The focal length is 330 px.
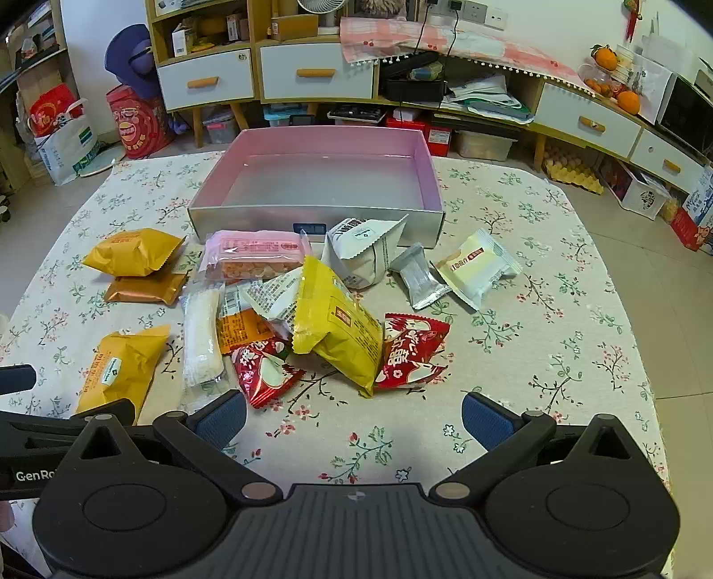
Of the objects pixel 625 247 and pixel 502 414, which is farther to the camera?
pixel 625 247

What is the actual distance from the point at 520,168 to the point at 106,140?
195.8cm

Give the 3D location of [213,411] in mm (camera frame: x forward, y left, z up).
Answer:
(102, 49, -33)

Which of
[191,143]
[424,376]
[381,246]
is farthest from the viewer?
[191,143]

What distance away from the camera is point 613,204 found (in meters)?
1.020

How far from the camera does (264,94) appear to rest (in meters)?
0.889

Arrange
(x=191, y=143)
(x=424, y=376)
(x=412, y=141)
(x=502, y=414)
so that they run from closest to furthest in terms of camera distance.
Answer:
(x=502, y=414) < (x=424, y=376) < (x=412, y=141) < (x=191, y=143)

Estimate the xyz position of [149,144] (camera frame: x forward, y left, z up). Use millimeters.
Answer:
(1065, 886, 723)

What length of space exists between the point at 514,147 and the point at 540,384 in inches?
48.46

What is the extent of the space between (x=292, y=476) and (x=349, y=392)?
2.86 inches

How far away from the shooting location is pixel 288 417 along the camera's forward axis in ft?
0.720

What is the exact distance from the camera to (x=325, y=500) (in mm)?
54

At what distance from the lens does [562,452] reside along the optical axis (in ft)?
0.254

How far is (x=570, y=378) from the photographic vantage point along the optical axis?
243mm

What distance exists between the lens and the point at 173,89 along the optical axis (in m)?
0.829

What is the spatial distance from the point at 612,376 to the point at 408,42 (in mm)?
997

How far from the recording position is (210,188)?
1.068 ft

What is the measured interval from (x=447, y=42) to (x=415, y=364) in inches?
40.28

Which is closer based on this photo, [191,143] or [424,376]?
[424,376]

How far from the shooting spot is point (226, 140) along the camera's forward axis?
1.079m

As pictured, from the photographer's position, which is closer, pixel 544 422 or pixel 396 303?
pixel 544 422

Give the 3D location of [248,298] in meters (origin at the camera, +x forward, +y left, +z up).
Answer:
(0.230, 0.079, 0.012)

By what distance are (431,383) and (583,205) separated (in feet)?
3.841
